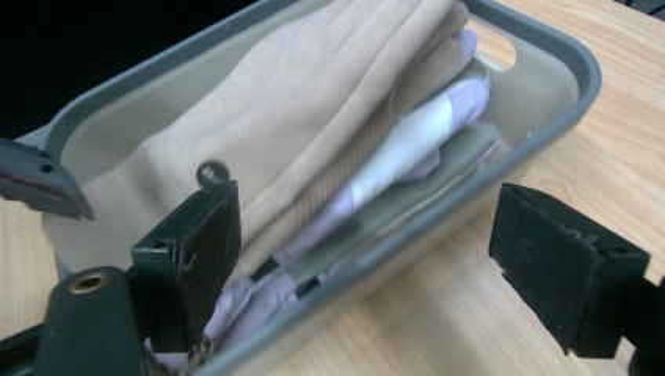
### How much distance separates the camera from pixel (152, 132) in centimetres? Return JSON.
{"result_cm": 24.6}

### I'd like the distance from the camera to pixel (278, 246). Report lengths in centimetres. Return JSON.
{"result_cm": 16.3}

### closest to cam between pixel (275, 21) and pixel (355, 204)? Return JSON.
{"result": "pixel (355, 204)"}

